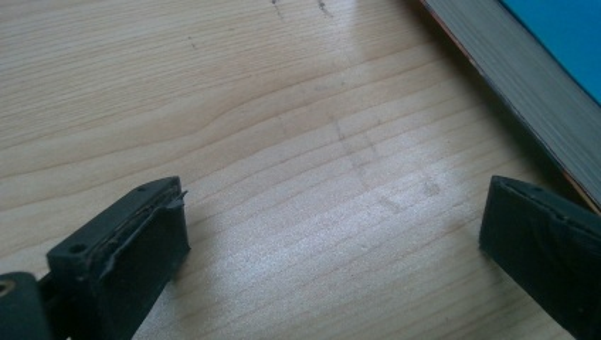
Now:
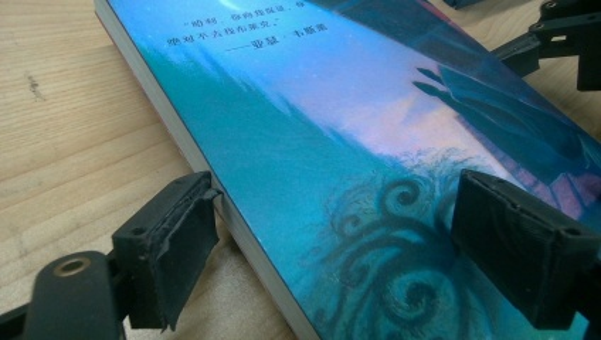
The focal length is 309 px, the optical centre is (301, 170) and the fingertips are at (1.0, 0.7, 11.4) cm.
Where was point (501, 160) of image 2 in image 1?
out of view
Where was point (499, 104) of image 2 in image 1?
out of view
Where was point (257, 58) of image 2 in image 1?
out of view
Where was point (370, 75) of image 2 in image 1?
out of view
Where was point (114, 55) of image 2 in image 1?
out of view
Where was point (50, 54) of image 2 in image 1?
out of view
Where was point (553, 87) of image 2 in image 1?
out of view
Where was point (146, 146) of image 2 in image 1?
[425, 62]
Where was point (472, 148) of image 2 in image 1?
out of view
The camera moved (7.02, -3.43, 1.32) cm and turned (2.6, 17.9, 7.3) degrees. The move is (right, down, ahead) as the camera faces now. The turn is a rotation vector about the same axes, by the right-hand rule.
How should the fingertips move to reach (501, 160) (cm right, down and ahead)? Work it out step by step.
Match in image 1: out of view, so can't triangulate
Depth: about 11.5 cm
Right of the camera = (x - centre x) * depth / focal length = (501 - 301) * 11.5 / 309 = 7.4 cm
Down from the camera = (y - centre y) * depth / focal length = (160 - 170) * 11.5 / 309 = -0.4 cm
Offset = (right, down, depth) - fingertips = (7.4, -0.4, 11.5) - (1.0, 0.7, 11.4) = (6.4, -1.1, 0.1) cm
Between the fingers? no
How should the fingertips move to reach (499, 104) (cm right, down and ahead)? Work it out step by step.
Match in image 1: out of view, so can't triangulate
Depth: about 13.8 cm
Right of the camera: about 9.0 cm
Down from the camera: about -3.0 cm
Offset = (right, down, depth) - fingertips = (9.0, -3.0, 13.8) - (1.0, 0.7, 11.4) = (8.0, -3.7, 2.4) cm
Between the fingers? no
